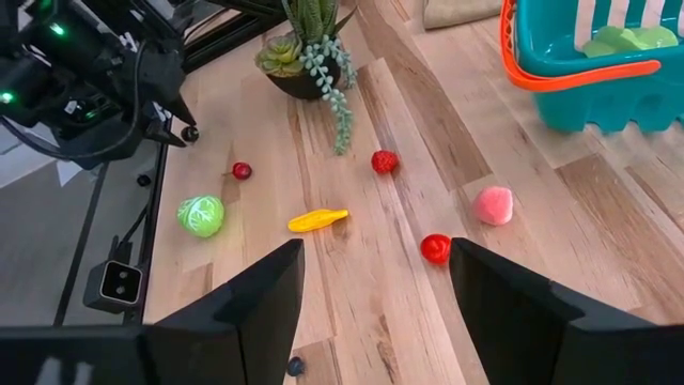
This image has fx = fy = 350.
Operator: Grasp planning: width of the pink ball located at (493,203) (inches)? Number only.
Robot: 1.2
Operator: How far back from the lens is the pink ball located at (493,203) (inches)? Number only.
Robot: 10.7
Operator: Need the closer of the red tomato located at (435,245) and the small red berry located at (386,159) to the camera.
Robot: red tomato
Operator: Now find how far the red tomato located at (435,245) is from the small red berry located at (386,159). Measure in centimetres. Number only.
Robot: 10.5
